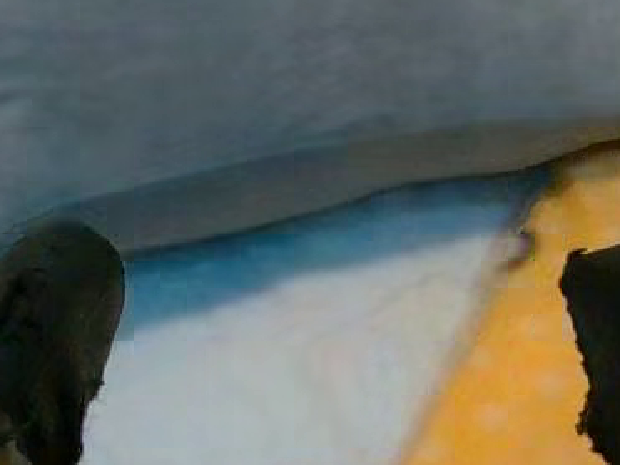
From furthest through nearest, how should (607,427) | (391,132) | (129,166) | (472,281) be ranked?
(472,281) → (391,132) → (129,166) → (607,427)

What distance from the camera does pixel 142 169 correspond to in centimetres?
25.3

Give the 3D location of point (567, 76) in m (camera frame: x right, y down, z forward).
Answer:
(0.121, -0.073, 0.317)

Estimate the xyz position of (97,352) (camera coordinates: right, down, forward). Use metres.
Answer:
(-0.027, 0.015, 0.086)

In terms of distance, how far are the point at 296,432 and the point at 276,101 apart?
0.139m

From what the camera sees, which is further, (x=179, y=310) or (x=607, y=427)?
(x=179, y=310)

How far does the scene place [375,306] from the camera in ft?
1.089

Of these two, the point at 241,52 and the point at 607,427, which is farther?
the point at 241,52

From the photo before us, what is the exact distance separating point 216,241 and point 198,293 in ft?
0.106

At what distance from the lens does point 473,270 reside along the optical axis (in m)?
0.348

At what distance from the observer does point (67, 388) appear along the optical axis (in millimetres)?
75

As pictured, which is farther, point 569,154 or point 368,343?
point 569,154

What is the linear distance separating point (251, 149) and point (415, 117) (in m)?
0.075

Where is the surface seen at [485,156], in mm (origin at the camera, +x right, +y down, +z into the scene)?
(88, -38, 341)

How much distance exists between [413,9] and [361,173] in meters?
0.077

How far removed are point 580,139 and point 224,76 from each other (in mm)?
199

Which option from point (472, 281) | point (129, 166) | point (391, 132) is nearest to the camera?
point (129, 166)

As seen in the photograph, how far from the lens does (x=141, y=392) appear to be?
0.984 ft

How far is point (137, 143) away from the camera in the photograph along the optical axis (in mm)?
249

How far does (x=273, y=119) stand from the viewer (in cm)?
26.8

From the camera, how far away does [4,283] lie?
0.248 ft

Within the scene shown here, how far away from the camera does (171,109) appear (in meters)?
0.251

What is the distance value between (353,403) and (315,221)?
0.105m
